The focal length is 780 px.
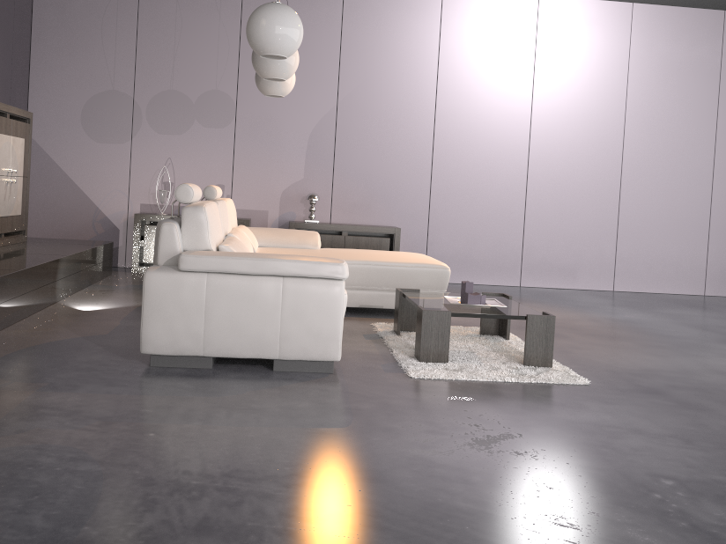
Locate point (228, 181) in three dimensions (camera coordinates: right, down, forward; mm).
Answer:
(-1336, -898, 7688)

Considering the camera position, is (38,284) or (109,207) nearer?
(38,284)

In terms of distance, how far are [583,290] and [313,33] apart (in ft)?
12.6

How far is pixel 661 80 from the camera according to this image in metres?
8.06

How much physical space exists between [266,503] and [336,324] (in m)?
1.56

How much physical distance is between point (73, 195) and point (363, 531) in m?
6.36

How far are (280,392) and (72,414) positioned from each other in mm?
853

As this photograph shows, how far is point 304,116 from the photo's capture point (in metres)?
7.70

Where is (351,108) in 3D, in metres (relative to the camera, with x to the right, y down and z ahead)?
(-0.11, -1.64, 7.75)

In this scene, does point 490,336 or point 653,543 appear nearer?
point 653,543

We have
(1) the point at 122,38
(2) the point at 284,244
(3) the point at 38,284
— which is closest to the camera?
(3) the point at 38,284

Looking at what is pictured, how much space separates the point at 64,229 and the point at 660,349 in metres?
5.52

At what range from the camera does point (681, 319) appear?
640 centimetres

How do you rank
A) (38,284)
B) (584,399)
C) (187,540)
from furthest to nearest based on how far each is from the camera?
(38,284), (584,399), (187,540)

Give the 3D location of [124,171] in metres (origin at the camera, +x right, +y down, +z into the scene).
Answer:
(-2.34, -0.99, 7.57)

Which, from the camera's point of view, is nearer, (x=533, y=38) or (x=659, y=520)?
(x=659, y=520)

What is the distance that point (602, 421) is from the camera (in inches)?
126

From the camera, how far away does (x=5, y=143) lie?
574cm

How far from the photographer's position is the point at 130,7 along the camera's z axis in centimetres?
741

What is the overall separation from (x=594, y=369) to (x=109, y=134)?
5.31m

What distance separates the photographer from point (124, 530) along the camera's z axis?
1.93 m

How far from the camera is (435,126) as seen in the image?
7859 mm

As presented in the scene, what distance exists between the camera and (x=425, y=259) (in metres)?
5.72
